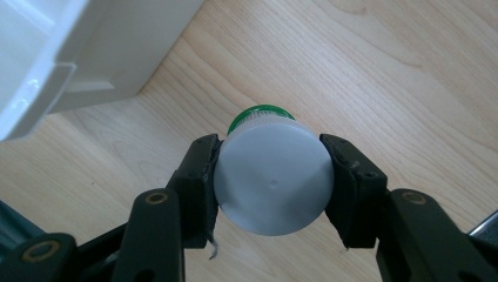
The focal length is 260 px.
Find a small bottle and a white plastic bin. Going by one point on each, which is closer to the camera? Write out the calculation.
Small bottle: at (274, 172), depth ~ 8.4 cm
White plastic bin: at (95, 44), depth ~ 11.5 cm
Depths: 8.4 < 11.5
Answer: small bottle
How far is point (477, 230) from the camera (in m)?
0.236
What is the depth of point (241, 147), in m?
0.083
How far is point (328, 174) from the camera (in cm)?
8.5
